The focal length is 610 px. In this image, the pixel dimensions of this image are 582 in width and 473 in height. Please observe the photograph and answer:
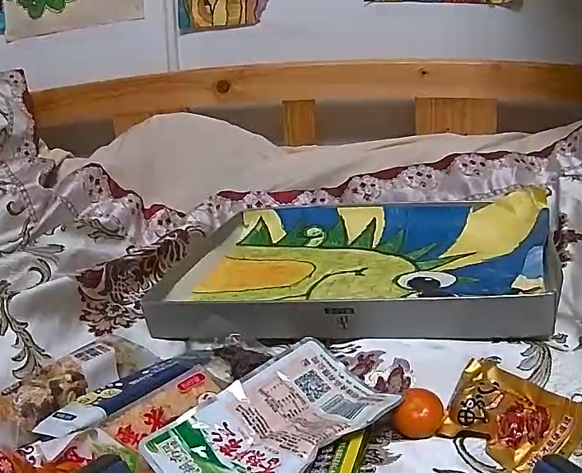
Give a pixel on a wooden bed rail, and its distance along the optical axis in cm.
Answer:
(324, 81), 82.5 cm

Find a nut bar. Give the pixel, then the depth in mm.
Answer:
[48, 391], 391 mm

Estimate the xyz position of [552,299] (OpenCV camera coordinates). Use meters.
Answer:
(0.183, 0.041, 0.404)

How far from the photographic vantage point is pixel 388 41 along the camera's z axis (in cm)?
85.4

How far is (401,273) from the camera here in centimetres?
56.6

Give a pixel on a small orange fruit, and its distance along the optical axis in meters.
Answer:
(417,412), 0.367 meters

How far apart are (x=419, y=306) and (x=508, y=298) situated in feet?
0.21

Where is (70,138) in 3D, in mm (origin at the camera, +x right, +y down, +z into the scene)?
(-333, -154, 889)

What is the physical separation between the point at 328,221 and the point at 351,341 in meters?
0.25

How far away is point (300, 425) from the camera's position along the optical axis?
1.183 feet

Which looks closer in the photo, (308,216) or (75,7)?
(308,216)

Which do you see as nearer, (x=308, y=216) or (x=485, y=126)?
(x=308, y=216)

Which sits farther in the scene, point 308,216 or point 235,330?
point 308,216

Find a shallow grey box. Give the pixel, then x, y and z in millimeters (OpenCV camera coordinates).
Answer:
(348, 320), at (43, 62, 454)

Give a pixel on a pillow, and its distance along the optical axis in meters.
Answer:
(202,148), 0.811 meters

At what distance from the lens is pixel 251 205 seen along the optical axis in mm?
757

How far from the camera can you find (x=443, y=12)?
83.0 cm

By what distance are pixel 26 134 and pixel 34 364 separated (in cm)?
44.1

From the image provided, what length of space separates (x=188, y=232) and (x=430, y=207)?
26.6 cm

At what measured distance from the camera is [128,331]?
530 mm

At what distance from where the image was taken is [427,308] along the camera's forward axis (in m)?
0.43

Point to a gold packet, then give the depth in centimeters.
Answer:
(518,419), 34.4 centimeters

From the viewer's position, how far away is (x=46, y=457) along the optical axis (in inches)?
13.15
